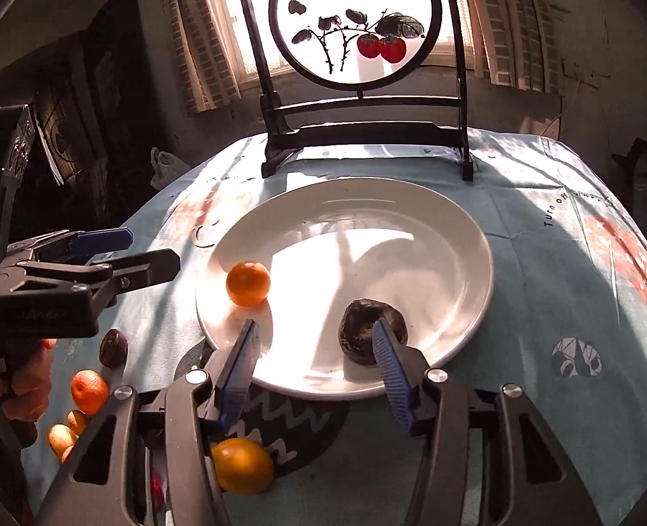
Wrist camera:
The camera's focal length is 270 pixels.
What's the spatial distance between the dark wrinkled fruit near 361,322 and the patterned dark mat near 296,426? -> Just about 3.3 inches.
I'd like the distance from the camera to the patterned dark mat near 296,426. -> 5.9 inches, roughly.
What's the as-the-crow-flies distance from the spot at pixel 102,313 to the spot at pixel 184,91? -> Estimated: 41.7 inches.
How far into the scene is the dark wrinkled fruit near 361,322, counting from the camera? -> Its depth is about 6.7 inches.
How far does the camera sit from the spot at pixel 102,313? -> Looks like 10.3 inches.
